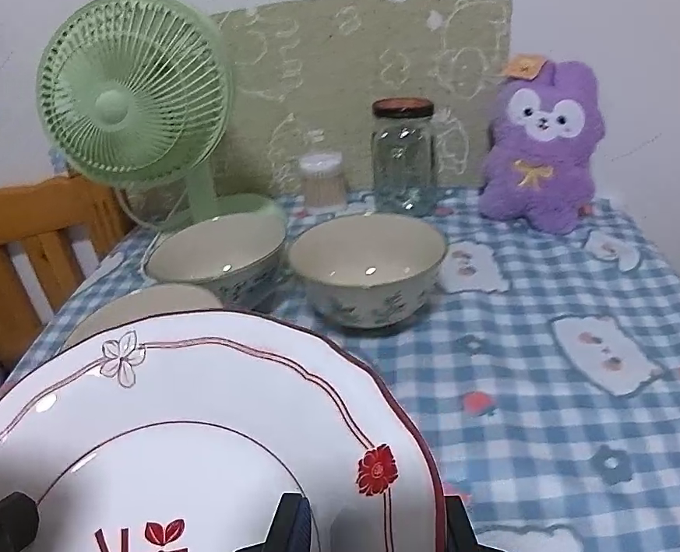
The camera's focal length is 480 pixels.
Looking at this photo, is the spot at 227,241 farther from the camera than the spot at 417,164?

No.

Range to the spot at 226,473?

The distance from the camera to the spot at 226,473 comes out to 136 millimeters.

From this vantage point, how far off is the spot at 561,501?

The range from the camera to the spot at 561,501 is 236 millimeters.

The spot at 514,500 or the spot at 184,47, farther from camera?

Between the spot at 514,500 and the spot at 184,47, the greater distance from the camera belongs to the spot at 184,47.

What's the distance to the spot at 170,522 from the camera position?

The distance from the camera to the spot at 170,522 comes out to 127 millimeters.

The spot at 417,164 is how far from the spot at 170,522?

The real-world distance between the spot at 170,522 and the spot at 417,164 is approximately 485 millimeters.

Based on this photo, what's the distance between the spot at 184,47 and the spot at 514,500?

The actual distance between the spot at 184,47 and the spot at 514,500 is close to 442 millimeters.

